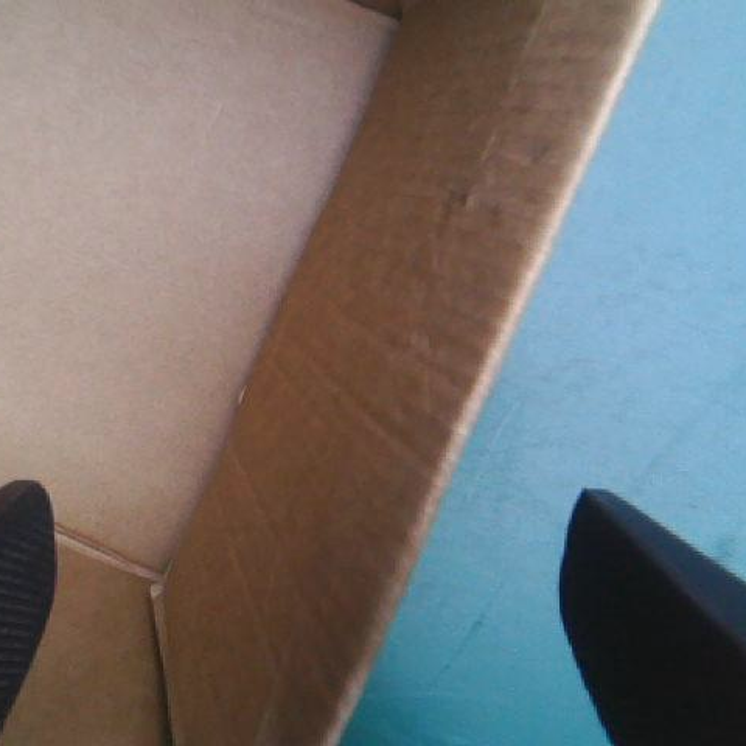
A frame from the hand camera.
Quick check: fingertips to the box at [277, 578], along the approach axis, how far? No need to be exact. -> The box at [277, 578]: 0.02 m.
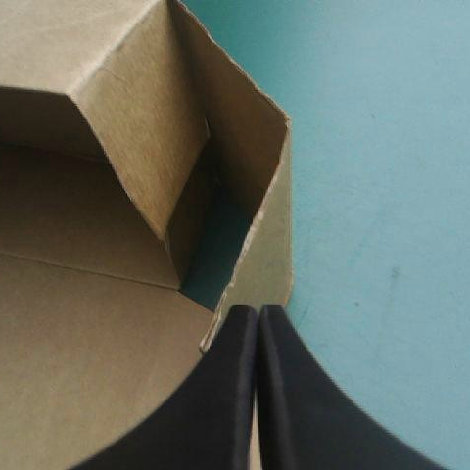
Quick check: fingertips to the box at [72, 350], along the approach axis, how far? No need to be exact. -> The box at [72, 350]: 0.18 m.
